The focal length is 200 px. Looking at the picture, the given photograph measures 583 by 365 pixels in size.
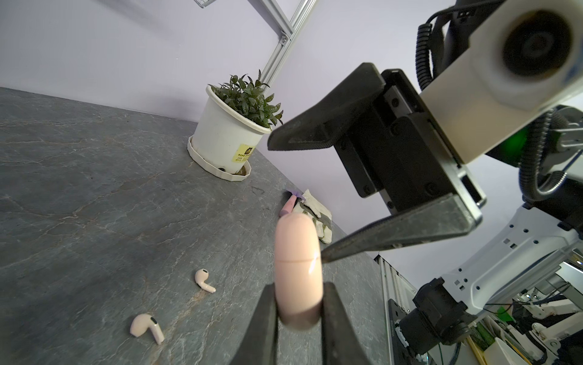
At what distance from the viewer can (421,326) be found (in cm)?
39.0

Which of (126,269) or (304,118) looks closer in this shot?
(304,118)

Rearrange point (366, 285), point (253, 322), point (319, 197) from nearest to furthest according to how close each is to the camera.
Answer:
point (253, 322) → point (366, 285) → point (319, 197)

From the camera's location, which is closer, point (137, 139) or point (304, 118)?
point (304, 118)

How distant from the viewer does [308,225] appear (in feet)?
0.28

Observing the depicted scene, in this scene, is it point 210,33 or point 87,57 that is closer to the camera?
point 87,57

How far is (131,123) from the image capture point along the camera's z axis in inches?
16.71

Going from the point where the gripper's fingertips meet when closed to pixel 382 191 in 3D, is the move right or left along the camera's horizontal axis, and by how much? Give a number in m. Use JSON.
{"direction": "right", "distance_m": 0.062}

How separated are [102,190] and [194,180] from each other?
149mm

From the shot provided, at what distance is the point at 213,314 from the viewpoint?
0.24 meters

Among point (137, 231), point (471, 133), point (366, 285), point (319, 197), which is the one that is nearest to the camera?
point (471, 133)

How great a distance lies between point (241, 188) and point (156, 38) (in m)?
0.36

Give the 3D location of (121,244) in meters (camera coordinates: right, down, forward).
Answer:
(-0.201, 0.070, 0.237)

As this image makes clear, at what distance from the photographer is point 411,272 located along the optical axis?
2.395 ft

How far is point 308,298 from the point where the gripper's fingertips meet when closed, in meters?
0.02

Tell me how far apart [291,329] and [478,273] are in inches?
16.77

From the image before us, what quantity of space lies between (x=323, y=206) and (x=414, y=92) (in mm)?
642

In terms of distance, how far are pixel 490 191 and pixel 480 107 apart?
735mm

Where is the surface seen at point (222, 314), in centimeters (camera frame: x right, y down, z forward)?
(-8.7, 15.2, 24.8)

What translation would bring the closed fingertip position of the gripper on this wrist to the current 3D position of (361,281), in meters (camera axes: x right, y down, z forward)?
(0.169, 0.189, 0.420)

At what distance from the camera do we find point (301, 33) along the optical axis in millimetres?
759

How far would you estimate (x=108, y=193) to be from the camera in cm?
27.6

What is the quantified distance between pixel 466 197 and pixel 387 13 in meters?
0.80

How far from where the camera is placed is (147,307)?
208 millimetres

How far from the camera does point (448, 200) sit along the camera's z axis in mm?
94

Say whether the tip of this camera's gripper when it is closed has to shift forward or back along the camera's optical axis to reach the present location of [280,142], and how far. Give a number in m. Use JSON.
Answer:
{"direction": "forward", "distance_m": 0.026}

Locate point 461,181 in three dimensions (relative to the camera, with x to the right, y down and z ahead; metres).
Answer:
(0.089, 0.001, 0.109)
